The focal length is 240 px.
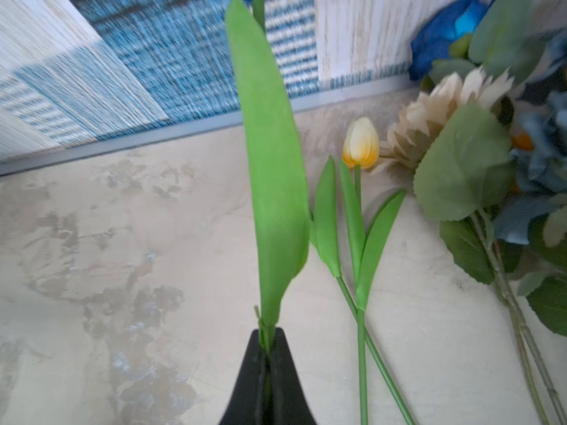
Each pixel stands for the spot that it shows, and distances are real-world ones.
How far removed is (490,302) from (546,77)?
0.506 ft

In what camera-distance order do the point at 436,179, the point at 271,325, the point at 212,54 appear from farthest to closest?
the point at 212,54, the point at 436,179, the point at 271,325

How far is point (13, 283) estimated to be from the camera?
29.1 cm

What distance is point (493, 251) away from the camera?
196mm

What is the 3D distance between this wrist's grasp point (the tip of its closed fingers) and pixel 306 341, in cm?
13.4

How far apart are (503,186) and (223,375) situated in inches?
10.52

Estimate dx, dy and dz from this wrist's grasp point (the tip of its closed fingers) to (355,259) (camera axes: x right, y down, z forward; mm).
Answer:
(66, -13, 109)

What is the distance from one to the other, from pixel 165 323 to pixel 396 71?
36.5 centimetres

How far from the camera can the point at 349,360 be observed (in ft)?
0.67

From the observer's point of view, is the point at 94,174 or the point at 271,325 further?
the point at 94,174

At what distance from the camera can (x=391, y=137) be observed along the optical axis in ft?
0.71

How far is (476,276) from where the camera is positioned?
0.610ft

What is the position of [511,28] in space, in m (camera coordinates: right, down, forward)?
(0.174, -0.132, 0.196)

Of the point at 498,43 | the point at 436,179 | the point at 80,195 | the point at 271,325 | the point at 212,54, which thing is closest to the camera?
the point at 271,325

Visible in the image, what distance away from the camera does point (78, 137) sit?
1.141ft

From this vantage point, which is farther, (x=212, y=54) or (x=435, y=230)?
(x=212, y=54)

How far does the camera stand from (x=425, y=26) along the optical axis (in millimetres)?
237

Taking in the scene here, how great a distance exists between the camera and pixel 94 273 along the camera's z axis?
0.27 meters

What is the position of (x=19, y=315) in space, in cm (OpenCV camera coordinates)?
(-33.0, 12.1, 27.5)

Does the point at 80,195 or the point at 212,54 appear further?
the point at 80,195

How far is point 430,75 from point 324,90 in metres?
0.12

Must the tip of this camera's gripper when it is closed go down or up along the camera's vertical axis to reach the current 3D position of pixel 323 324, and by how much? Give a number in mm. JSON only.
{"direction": "down", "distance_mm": 42}

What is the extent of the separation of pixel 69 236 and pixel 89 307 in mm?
100

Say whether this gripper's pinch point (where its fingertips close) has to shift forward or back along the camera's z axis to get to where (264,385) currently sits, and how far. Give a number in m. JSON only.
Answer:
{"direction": "back", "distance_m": 0.024}

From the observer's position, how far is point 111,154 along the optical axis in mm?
321

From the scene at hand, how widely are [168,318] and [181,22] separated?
275mm

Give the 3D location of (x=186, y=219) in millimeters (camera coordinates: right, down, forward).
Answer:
(-113, 7, 269)
